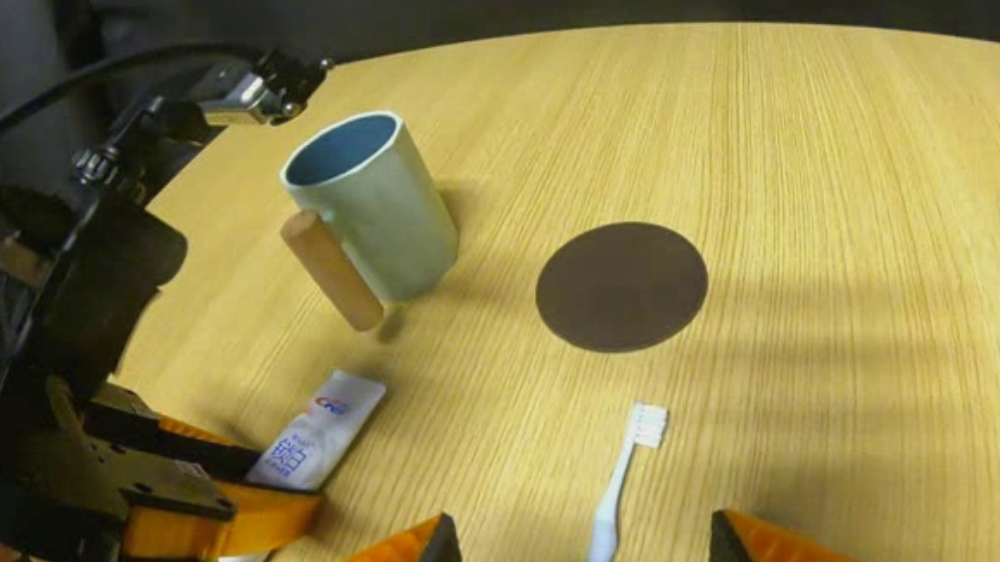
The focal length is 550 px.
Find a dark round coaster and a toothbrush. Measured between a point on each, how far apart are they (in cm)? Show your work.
Dark round coaster: pixel (626, 274), depth ≈ 27.3 cm
Toothbrush: pixel (648, 421), depth ≈ 21.4 cm
Difference across the image ≈ 6.8 cm
Depth difference = 27.3 - 21.4 = 5.9 cm
Distance = √(difference across the image² + depth difference²) = √(6.8² + 5.9²) = 9.0 cm
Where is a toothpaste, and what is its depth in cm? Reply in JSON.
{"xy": [296, 464], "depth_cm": 22.0}
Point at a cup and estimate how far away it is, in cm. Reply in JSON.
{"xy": [356, 173], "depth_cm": 23.8}
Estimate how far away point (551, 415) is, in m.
0.228
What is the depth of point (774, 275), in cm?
25.3
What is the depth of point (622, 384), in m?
0.231
